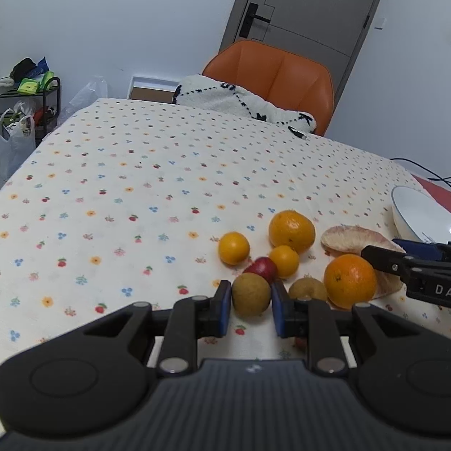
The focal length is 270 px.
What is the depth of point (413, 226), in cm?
34.2
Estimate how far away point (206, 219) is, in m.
0.230
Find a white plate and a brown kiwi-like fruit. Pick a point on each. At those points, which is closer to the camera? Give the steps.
White plate: pixel (420, 219), depth ≈ 35.9 cm
Brown kiwi-like fruit: pixel (251, 289), depth ≈ 14.6 cm
Compare the depths: 14.6 < 35.9
Closer to the camera: brown kiwi-like fruit
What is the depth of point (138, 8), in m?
1.055
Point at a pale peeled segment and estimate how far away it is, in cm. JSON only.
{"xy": [344, 238], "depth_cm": 24.1}
